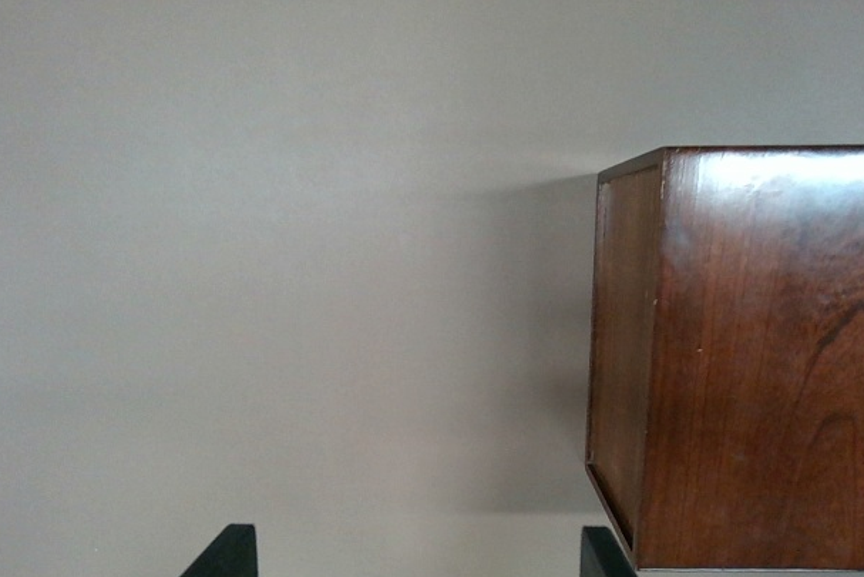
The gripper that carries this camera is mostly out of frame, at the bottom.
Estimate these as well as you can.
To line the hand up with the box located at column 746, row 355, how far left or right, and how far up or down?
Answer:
Adjust 23.8 centimetres to the right and 3.2 centimetres up.
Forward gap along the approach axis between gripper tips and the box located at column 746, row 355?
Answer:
Looks like 26.7 centimetres.
